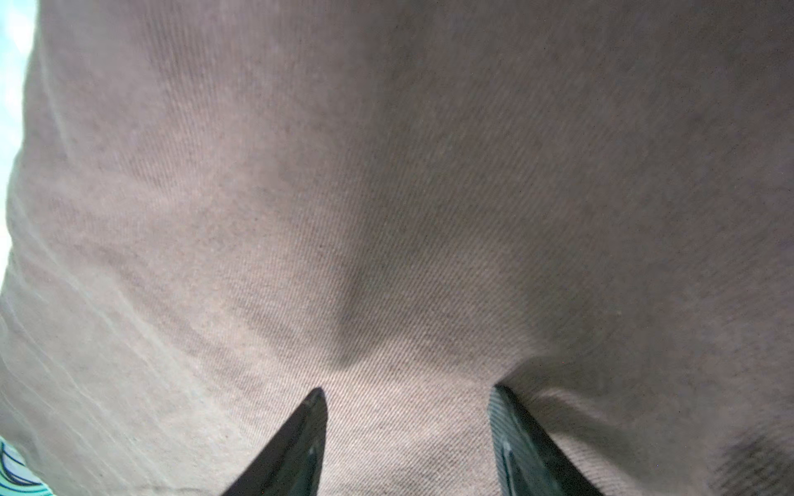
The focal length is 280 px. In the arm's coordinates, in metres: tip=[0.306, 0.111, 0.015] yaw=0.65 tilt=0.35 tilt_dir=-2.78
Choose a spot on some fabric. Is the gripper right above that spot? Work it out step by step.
Fabric: pixel (401, 203)
Where the gripper would land: (412, 375)
Offset right in the image ≈ -0.003 m
Offset up in the image ≈ 0.062 m
Image right, in the arm's axes = (cos(yaw), sin(yaw)) = (cos(0.65), sin(0.65)) = (0.796, 0.605)
Image up, in the arm's axes = (-sin(yaw), cos(yaw)) = (-0.605, 0.796)
Move = offset right * image right + offset up * image up = -0.003 * (0.796, 0.605) + 0.062 * (-0.605, 0.796) = (-0.040, 0.048) m
Target = tip + move = (0.306, 0.111) + (-0.040, 0.048) = (0.266, 0.159) m
Distance to move = sqrt((-0.040)^2 + 0.048^2) = 0.062 m
Lined up (within 0.02 m)? 0.062 >= 0.02, so no
